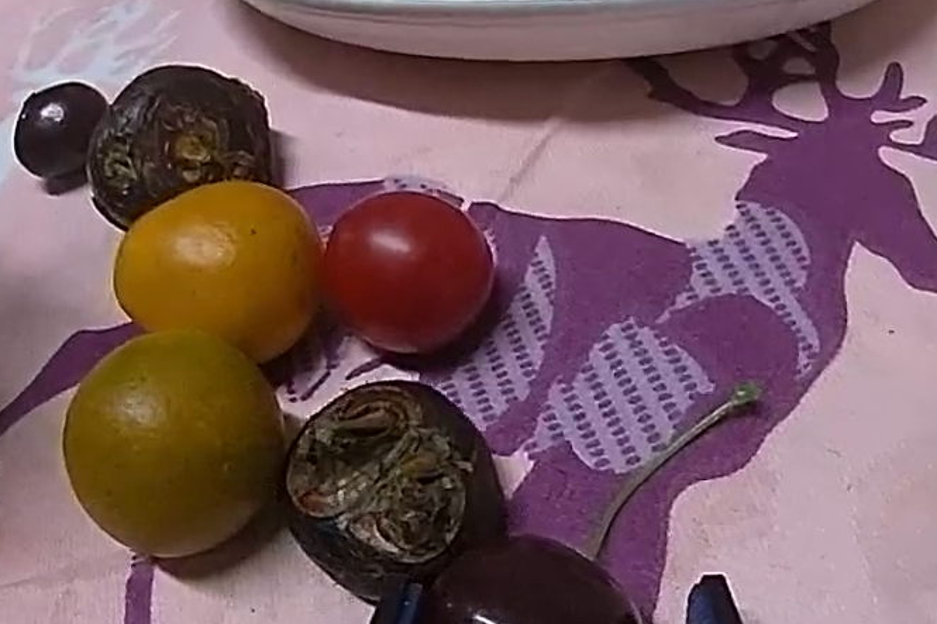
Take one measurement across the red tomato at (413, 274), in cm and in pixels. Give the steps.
Physical span ~ 3.3 cm
Edges: (320, 274), (498, 274)
Span in pixels = 498 - 320 = 178 px
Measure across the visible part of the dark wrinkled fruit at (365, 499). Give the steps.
Physical span ~ 3.3 cm
Edges: (299, 541), (475, 430)
Span in pixels = sqrt((475 - 299)**2 + (541 - 430)**2) = 208 px
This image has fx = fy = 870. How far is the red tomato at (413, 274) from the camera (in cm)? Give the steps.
Distance from the camera = focal length * physical span / span in pixels = 870 * 3.3 / 178 = 16.1 cm
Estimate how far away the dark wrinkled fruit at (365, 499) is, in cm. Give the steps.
Distance from the camera = focal length * physical span / span in pixels = 870 * 3.3 / 208 = 13.8 cm
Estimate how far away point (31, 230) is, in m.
0.203
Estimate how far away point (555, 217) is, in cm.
18.1
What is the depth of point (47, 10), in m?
0.281
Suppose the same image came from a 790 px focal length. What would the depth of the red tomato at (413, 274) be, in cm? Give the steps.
Distance from the camera = focal length * physical span / span in pixels = 790 * 3.3 / 178 = 14.6 cm
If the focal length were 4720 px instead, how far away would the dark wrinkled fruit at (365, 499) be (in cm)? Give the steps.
Distance from the camera = focal length * physical span / span in pixels = 4720 * 3.3 / 208 = 74.9 cm
